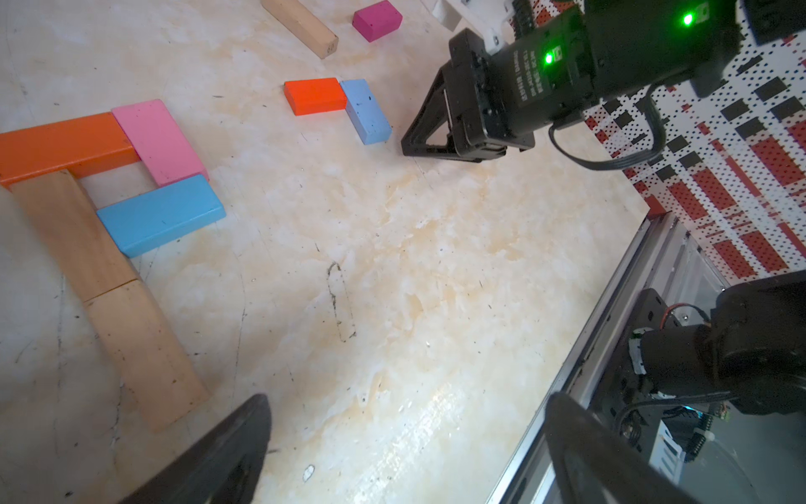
the orange block near [317, 95] measured width = 3.0cm
longest extent of the orange block near [317, 95] = 5.2cm
real length of the pink block near [160, 144] = 6.0cm
